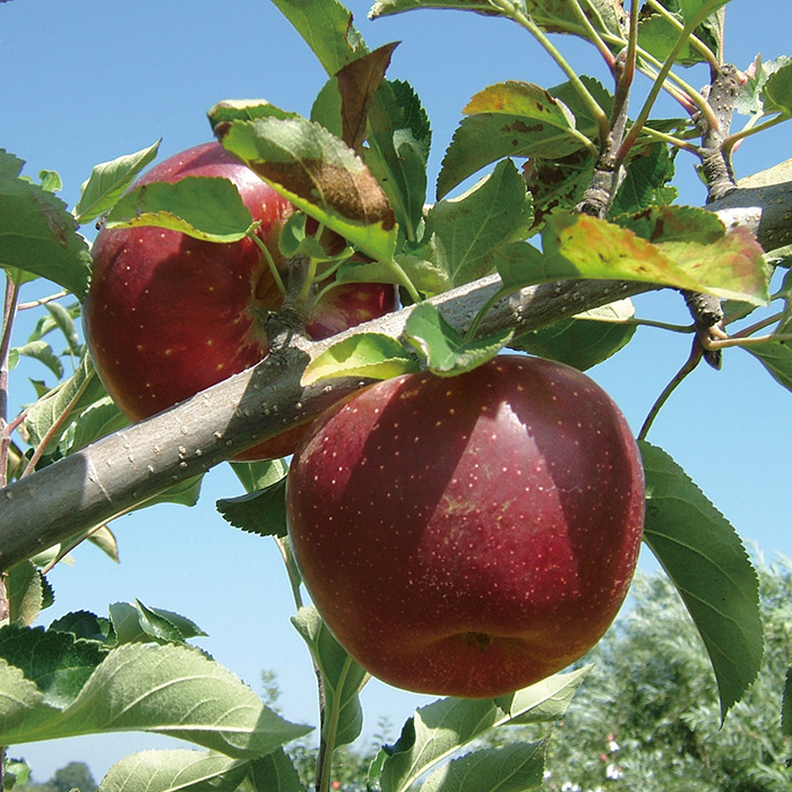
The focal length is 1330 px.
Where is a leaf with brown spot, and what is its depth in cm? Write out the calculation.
Pixel: (644, 255)
Endpoints: (499, 250), (764, 261)
Apparent size = √((764 − 499)² + (261 − 250)²) = 265 px
True size ≈ 5.3 cm
Depth = focal length × true size ÷ apparent size = 1330 × 5.3 ÷ 265 = 26.6 cm
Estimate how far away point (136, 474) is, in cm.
31.1
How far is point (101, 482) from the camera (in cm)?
30.9
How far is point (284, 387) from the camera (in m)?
0.32
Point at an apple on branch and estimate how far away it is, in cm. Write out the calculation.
Pixel: (467, 525)
Endpoints: (304, 579), (640, 464)
Apparent size = √((640 − 304)² + (579 − 464)²) = 355 px
True size ≈ 8.1 cm
Depth = focal length × true size ÷ apparent size = 1330 × 8.1 ÷ 355 = 30.3 cm
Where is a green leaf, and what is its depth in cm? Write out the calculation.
Pixel: (706, 571)
Endpoints: (647, 442), (749, 685)
Apparent size = √((749 − 647)² + (685 − 442)²) = 264 px
True size ≈ 7.1 cm
Depth = focal length × true size ÷ apparent size = 1330 × 7.1 ÷ 264 = 35.8 cm
